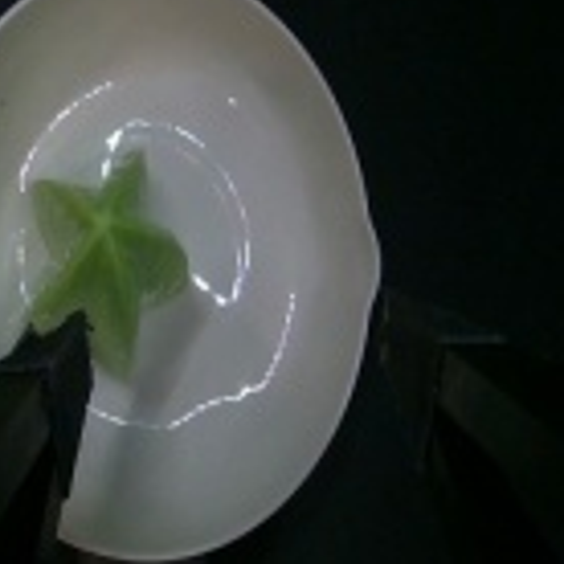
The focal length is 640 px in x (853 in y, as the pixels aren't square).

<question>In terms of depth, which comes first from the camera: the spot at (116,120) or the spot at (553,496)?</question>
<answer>The spot at (553,496)</answer>
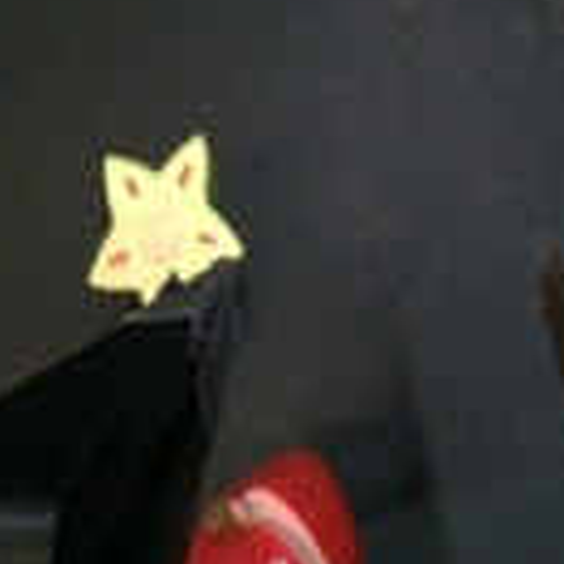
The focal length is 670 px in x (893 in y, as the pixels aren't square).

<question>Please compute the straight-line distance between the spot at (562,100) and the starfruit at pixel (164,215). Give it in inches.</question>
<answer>5.5 in</answer>
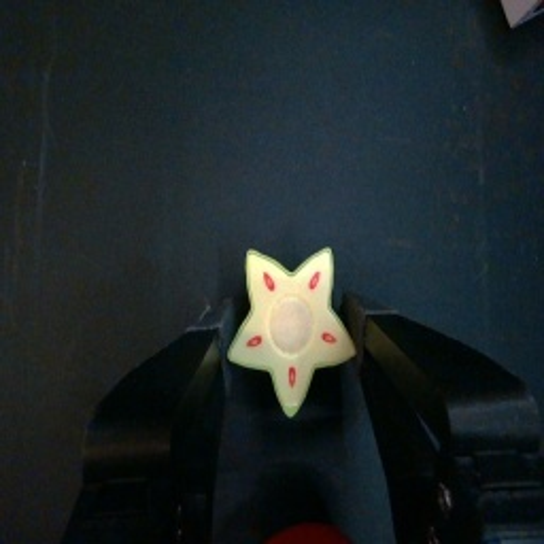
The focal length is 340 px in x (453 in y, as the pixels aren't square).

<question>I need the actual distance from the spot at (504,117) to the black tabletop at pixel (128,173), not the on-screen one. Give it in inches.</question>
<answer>7.4 in</answer>
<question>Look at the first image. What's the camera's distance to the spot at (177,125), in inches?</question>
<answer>7.2 in</answer>
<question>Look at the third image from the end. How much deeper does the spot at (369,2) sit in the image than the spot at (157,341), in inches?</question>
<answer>1.3 in</answer>
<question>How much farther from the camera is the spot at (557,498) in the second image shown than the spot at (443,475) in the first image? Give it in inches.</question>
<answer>3.3 in</answer>
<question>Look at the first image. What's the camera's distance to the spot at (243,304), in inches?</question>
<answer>7.2 in</answer>
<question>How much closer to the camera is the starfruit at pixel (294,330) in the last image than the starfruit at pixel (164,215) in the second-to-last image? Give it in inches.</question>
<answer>3.6 in</answer>
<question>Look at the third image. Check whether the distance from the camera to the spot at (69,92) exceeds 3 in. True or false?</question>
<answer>True</answer>
